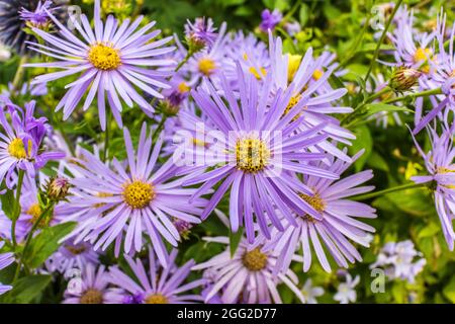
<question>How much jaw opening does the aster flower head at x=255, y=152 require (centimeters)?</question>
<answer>5.1cm.</answer>
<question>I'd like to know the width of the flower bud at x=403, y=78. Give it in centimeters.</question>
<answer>0.8cm.</answer>
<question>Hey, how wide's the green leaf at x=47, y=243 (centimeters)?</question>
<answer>0.8cm.</answer>
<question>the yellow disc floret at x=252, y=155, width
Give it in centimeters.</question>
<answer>1.2cm.</answer>
